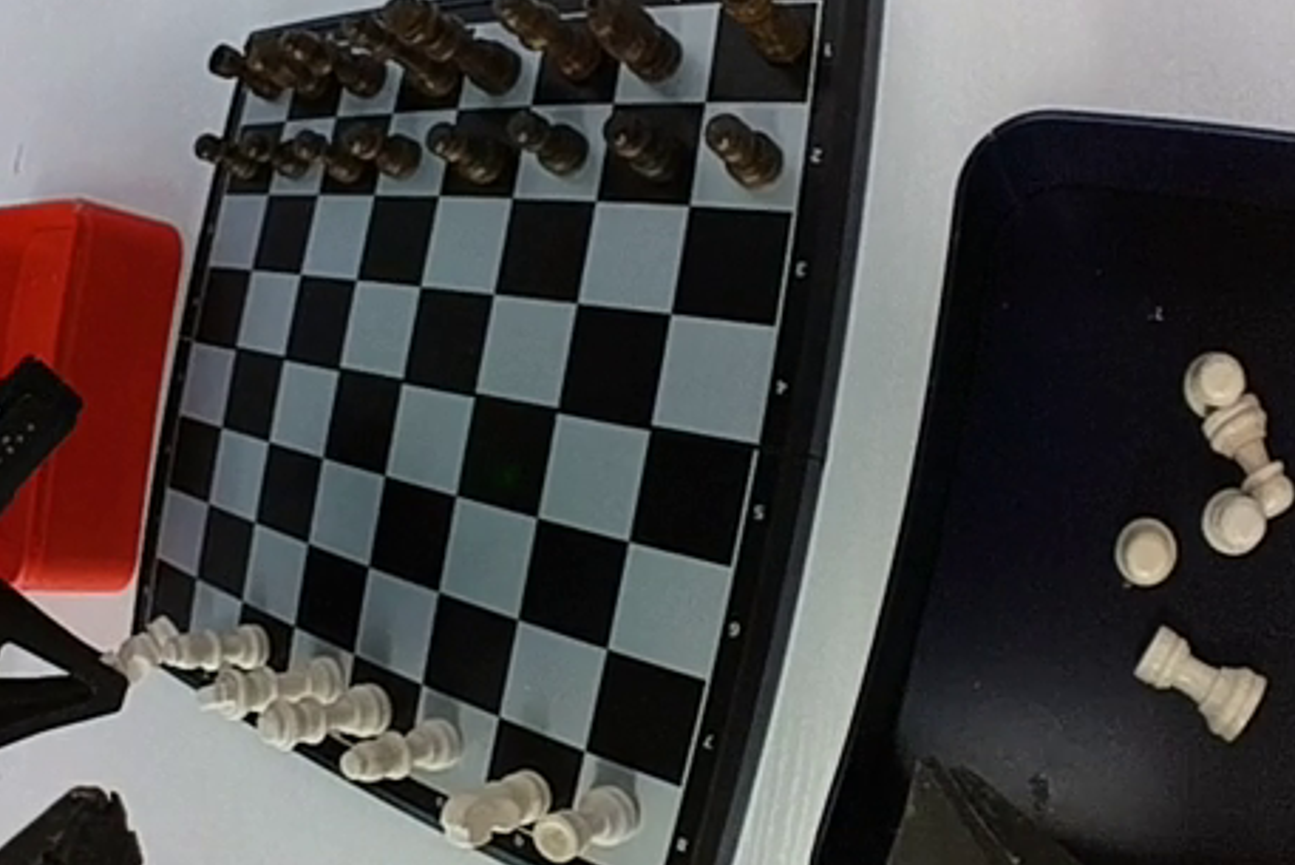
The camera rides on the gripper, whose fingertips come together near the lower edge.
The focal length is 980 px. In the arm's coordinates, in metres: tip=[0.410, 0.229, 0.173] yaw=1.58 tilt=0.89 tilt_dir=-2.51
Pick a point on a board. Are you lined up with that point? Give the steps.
Board: at (494, 449)
Where the gripper would land if it went straight down: (853, 695)
Error right in the picture ≈ -0.119 m
Error up in the picture ≈ 0.068 m
Picture right, in the arm's axes = (cos(yaw), sin(yaw)) = (cos(1.58), sin(1.58)) = (-0.009, 1.000)
Picture up, in the arm's axes = (-sin(yaw), cos(yaw)) = (-1.000, -0.009)
Move = error right · picture right + error up · picture up = -0.119 · (-0.009, 1.000) + 0.068 · (-1.000, -0.009) = (-0.067, -0.120) m
New position = tip + move = (0.410, 0.229) + (-0.067, -0.120) = (0.343, 0.109) m
Length of the move = √((-0.067)² + (-0.120)²) = 0.137 m
Lined up (within 0.02 m)? 0.137 ≥ 0.02, so no
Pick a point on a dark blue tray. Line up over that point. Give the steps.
Dark blue tray: at (1123, 250)
Where the gripper would land if it went straight down: (853, 695)
Error right in the picture ≈ 0.068 m
Error up in the picture ≈ 0.100 m
Picture right, in the arm's axes = (cos(yaw), sin(yaw)) = (cos(1.58), sin(1.58)) = (-0.009, 1.000)
Picture up, in the arm's axes = (-sin(yaw), cos(yaw)) = (-1.000, -0.009)
Move = error right · picture right + error up · picture up = 0.068 · (-0.009, 1.000) + 0.100 · (-1.000, -0.009) = (-0.101, 0.067) m
New position = tip + move = (0.410, 0.229) + (-0.101, 0.067) = (0.309, 0.296) m
Length of the move = √((-0.101)² + 0.067²) = 0.121 m
Lined up already (within 0.02 m)? 0.121 ≥ 0.02, so no
